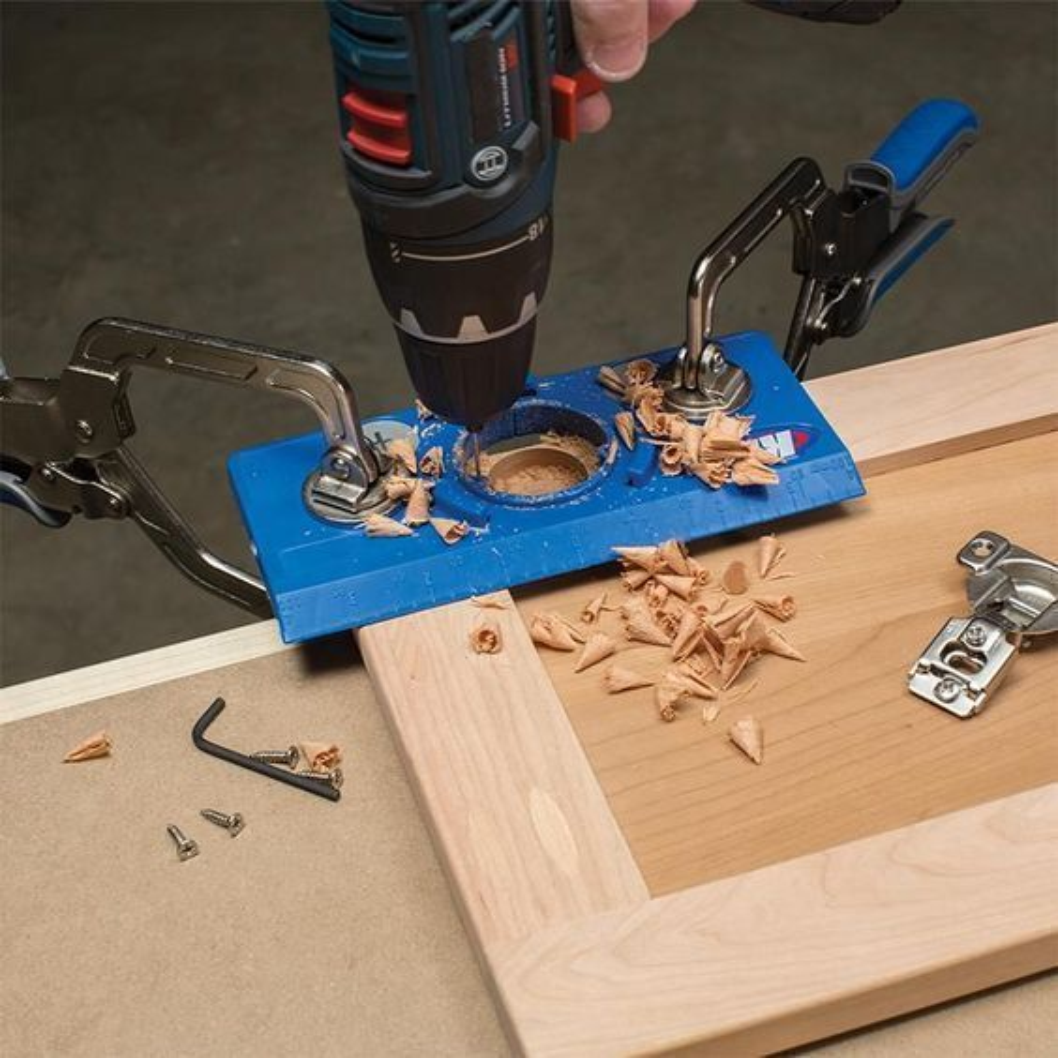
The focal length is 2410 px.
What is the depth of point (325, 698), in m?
0.66
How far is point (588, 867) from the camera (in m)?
0.59
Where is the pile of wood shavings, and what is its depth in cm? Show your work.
Pixel: (685, 631)
Opposite edges: (529, 625), (800, 651)
Size in pixels = sqrt((800 - 529)^2 + (651 - 625)^2) = 272 px
Physical size ≈ 7.3 cm
Distance = focal length * physical size / size in pixels = 2410 * 7.3 / 272 = 64.7 cm
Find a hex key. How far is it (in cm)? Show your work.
Pixel: (256, 764)
Opposite edges: (196, 725), (338, 800)
Size in pixels = sqrt((338 - 196)^2 + (800 - 725)^2) = 161 px
Physical size ≈ 4.2 cm
Distance = focal length * physical size / size in pixels = 2410 * 4.2 / 161 = 62.9 cm
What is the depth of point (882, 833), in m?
0.59
